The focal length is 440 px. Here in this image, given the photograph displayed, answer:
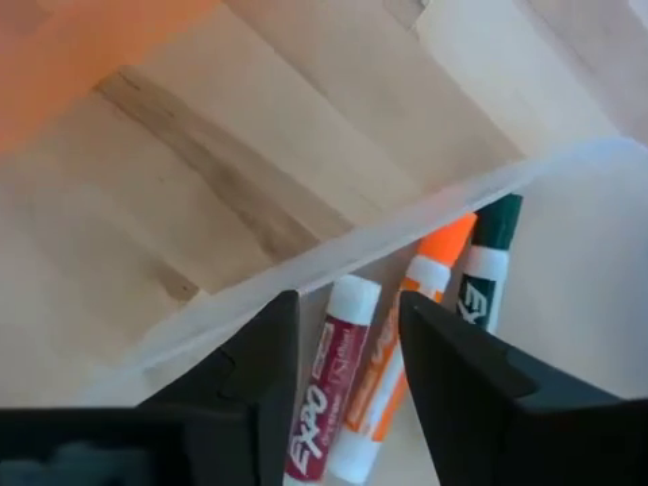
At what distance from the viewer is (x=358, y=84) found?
0.175m

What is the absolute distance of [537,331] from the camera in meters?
0.209

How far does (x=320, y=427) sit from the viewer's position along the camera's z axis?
0.559ft

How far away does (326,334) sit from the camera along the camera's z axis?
17.0cm

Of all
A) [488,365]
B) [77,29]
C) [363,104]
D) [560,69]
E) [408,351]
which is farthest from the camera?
[560,69]

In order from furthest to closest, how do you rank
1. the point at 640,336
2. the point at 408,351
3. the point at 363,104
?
the point at 640,336
the point at 363,104
the point at 408,351

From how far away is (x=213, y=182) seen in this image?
0.166 metres

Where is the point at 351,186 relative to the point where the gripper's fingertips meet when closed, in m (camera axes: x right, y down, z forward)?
(0.003, -0.041, 0.071)

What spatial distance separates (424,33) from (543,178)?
0.086 metres

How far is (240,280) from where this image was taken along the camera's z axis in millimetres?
173

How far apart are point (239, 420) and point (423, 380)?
0.166 ft

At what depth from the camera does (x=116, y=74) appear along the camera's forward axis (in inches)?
6.03

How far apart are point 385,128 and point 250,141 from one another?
5.5cm

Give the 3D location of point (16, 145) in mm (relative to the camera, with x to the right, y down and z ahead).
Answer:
(-106, -34, 148)

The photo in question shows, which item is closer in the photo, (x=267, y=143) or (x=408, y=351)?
(x=408, y=351)

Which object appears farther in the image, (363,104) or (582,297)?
(582,297)

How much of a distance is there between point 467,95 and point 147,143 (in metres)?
0.132

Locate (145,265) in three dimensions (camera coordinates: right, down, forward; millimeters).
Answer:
(-67, 8, 163)

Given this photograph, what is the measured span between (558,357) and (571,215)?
69 mm

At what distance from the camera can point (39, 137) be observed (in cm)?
14.9

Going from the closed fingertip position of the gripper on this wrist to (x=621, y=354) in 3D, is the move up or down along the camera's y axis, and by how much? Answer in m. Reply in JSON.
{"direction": "down", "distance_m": 0.038}

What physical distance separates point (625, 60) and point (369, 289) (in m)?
0.167

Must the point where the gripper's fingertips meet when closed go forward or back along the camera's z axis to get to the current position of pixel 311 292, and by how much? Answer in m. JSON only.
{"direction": "forward", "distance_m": 0.071}

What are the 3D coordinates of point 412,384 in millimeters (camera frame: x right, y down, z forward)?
(19, 31, 97)

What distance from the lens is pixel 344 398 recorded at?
0.566 feet

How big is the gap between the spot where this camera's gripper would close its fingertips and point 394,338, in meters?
0.076

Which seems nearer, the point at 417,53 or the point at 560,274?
the point at 417,53
